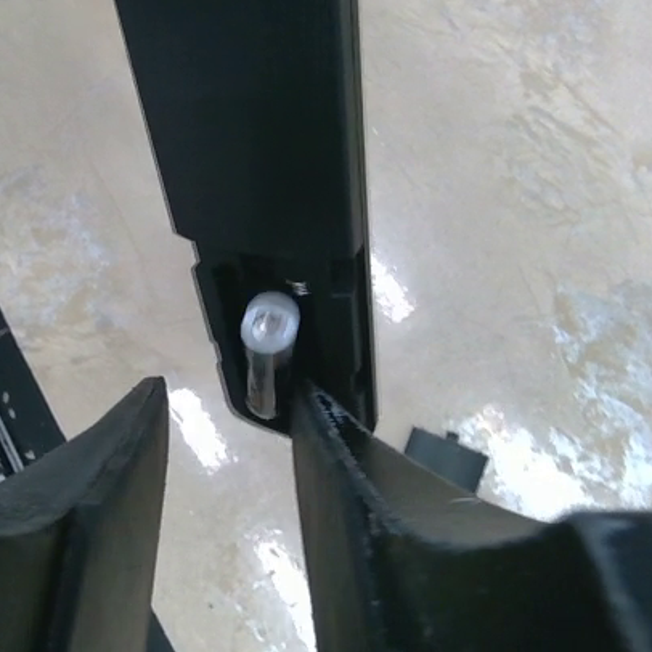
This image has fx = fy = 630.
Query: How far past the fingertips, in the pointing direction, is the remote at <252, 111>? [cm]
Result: 0.6 centimeters from the fingertips.
